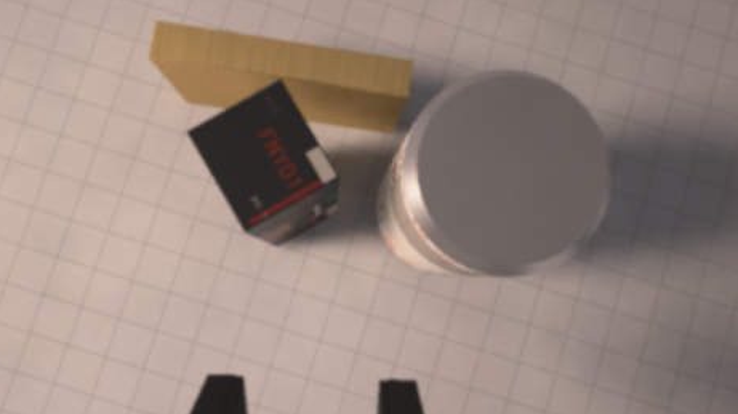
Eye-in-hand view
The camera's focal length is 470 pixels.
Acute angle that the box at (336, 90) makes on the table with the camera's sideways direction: 8°
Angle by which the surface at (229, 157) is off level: 0°
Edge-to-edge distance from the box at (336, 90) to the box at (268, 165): 1.8 centimeters
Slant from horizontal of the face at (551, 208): 0°
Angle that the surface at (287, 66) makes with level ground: 0°
